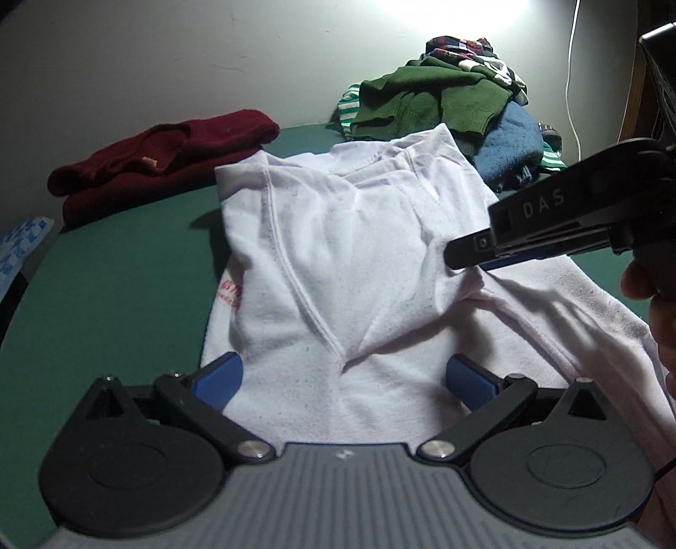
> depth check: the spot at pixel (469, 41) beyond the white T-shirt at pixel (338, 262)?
yes
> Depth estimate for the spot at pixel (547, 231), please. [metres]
0.104m
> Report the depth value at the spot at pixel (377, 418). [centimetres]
13.2cm
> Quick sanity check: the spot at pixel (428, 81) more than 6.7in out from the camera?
yes
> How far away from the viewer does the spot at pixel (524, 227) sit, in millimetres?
111mm
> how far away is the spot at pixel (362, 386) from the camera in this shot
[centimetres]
14.7cm
